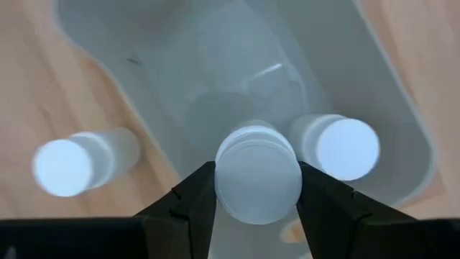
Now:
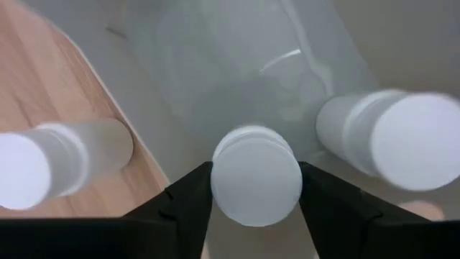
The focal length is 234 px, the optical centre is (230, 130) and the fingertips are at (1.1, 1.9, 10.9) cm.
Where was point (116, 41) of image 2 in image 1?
[134, 68]
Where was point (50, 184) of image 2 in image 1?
[91, 177]
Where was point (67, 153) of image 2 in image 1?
[101, 154]
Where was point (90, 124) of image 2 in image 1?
[110, 132]
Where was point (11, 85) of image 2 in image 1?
[40, 100]
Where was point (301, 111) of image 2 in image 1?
[282, 116]
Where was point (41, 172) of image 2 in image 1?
[83, 169]
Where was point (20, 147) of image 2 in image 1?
[69, 150]
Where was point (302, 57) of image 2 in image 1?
[283, 70]
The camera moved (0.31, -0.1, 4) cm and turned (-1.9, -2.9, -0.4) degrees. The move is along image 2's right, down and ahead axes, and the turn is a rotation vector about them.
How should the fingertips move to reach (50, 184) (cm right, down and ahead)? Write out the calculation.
Match in image 1: (91, 177)
Lens distortion: small
Without the rotation = (91, 177) rotated by (1.9, 2.9, 0.4) degrees = (107, 167)
Shift in x = 107 - 50 = 57 px
Pixels from centre = 107 - 230 = -123 px
Depth = (focal length · move right - pixels from centre · move ahead) / shift = (234 · 0.31 - (-123) · 4) / 57 = (72.54 - (-492)) / 57 = 564.54 / 57 = 9.9 cm
Right of the camera = (x - centre x) · depth / focal length = (50 - 230) · 9.9 / 234 = -7.6 cm
Down from the camera = (y - centre y) · depth / focal length = (184 - 130) · 9.9 / 234 = 2.3 cm
From the fingertips = (right, down, depth) - fingertips = (-7.6, 2.3, 9.9) - (1.1, 1.9, 10.9) = (-8.7, 0.4, -1.0) cm
Between the fingers? no
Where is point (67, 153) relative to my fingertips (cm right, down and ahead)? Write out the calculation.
Match in image 1: (101, 154)
Lens distortion: small
Without the rotation = (101, 154) rotated by (1.9, 2.9, 0.4) degrees = (116, 145)
Shift in x = 116 - 67 = 49 px
Pixels from centre = 116 - 230 = -114 px
Depth = (focal length · move right - pixels from centre · move ahead) / shift = (234 · 0.31 - (-114) · 4) / 49 = (72.54 - (-456)) / 49 = 528.54 / 49 = 10.8 cm
Right of the camera ≈ -7.7 cm
Down from the camera ≈ 1.1 cm
From the fingertips = (right, down, depth) - fingertips = (-7.7, 1.1, 10.8) - (1.1, 1.9, 10.9) = (-8.8, -0.8, -0.1) cm
Between the fingers? no
